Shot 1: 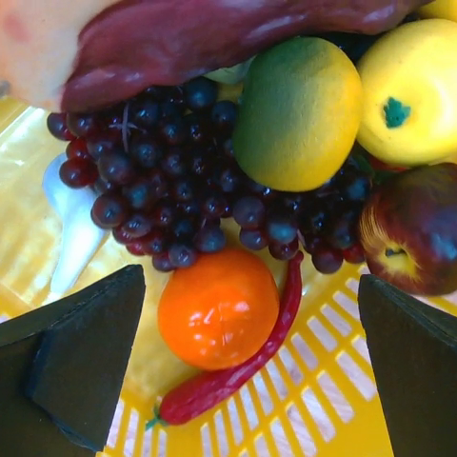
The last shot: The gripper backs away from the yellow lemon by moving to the left.
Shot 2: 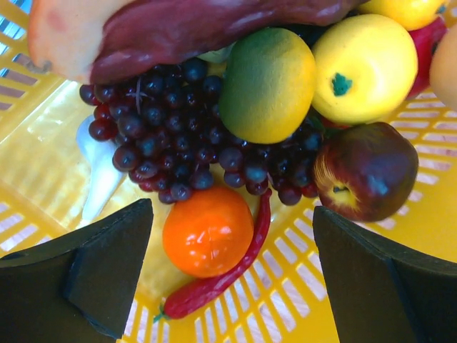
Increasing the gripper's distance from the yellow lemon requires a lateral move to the left.
